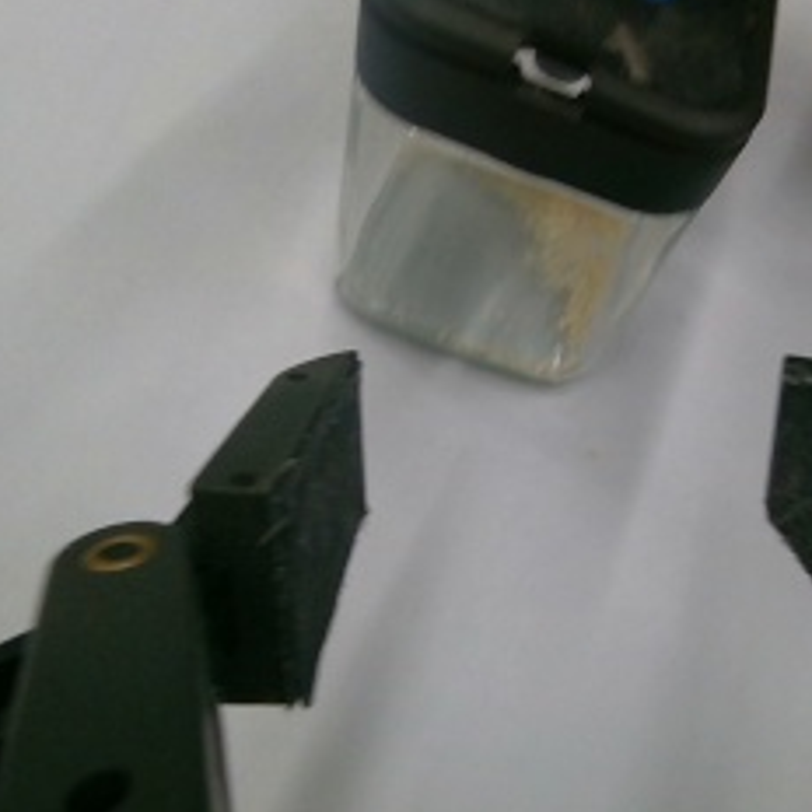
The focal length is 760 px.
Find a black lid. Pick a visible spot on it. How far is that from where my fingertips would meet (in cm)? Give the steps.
Where the fingertips would meet: pixel (561, 412), depth ≈ 11.2 cm
Black lid: pixel (593, 75), depth ≈ 12.5 cm
Forward = object depth - fingertip depth = 12.5 - 11.2 = 1.3 cm
Right of the fingertips ≈ 0.7 cm
Down from the fingertips ≈ -5.5 cm
Distance = √(forward² + right² + down²) = √(1.3² + 0.7² + (-5.5)²) = 5.7 cm
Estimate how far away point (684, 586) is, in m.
0.18
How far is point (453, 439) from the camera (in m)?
0.18
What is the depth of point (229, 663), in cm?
7.4
